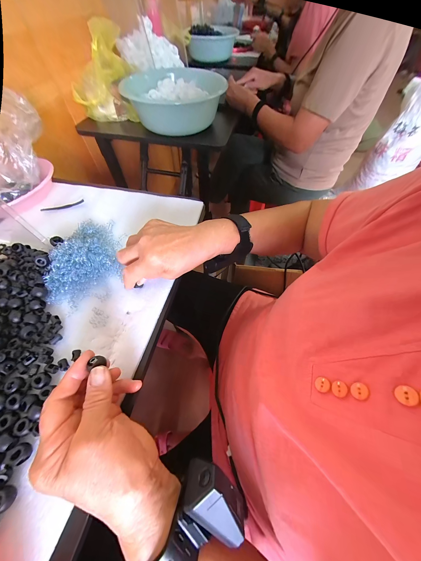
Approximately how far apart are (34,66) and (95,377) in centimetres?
76.9

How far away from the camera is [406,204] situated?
0.569 ft

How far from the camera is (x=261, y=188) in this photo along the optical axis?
852mm

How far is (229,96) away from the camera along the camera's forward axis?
621 mm

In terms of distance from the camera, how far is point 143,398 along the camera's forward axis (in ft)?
2.680

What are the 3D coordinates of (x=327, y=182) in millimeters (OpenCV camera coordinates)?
(466, -390, 765)

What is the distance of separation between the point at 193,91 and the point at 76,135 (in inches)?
15.64

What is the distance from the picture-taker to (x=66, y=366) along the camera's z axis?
0.237 m

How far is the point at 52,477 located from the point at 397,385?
0.260 m

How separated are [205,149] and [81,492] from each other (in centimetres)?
69.3

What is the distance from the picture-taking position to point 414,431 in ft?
0.398

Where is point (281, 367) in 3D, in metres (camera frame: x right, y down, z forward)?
(0.075, 0.092, 0.204)

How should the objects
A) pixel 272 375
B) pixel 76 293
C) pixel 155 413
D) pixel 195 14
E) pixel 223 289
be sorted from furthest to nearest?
pixel 195 14, pixel 155 413, pixel 223 289, pixel 76 293, pixel 272 375

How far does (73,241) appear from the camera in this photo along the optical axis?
1.027 feet

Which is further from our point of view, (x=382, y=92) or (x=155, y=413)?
(x=155, y=413)

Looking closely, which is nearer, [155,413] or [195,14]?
[155,413]

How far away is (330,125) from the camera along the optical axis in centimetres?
57.8

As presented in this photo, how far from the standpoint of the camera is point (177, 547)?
14.9 centimetres

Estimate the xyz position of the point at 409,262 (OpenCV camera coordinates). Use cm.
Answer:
(16.8, -1.6, 16.2)

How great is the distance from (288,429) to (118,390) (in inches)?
6.92

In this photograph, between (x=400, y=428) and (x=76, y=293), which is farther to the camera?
(x=76, y=293)

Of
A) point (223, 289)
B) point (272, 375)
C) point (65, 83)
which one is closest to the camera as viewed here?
point (272, 375)

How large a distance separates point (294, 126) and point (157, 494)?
788 millimetres
